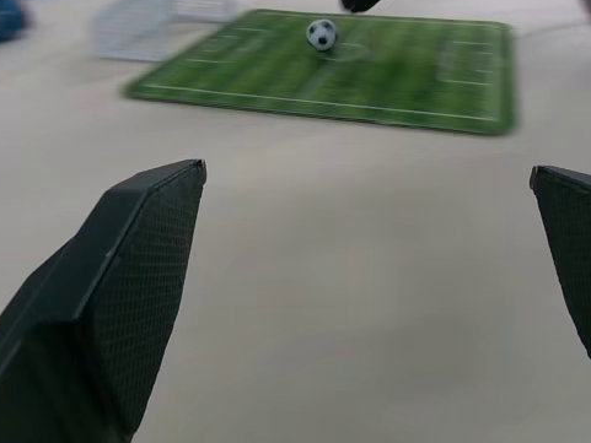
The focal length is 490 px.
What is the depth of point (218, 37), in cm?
38.5
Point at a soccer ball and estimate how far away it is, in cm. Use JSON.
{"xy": [323, 32], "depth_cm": 33.6}
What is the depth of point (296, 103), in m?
0.278
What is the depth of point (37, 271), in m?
0.061
